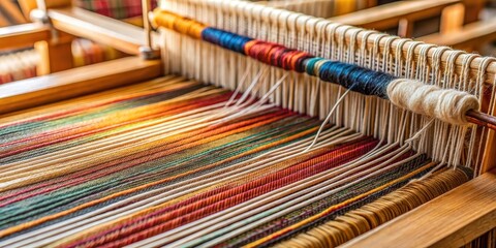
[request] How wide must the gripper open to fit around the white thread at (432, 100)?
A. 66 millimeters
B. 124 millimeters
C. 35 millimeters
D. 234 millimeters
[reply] C
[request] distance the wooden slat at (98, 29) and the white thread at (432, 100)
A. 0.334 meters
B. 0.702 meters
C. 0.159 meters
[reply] B
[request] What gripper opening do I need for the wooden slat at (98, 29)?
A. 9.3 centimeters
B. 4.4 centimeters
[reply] B
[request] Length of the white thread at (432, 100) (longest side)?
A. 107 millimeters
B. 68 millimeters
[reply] A
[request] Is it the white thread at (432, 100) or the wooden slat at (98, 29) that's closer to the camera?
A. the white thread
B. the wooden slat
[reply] A
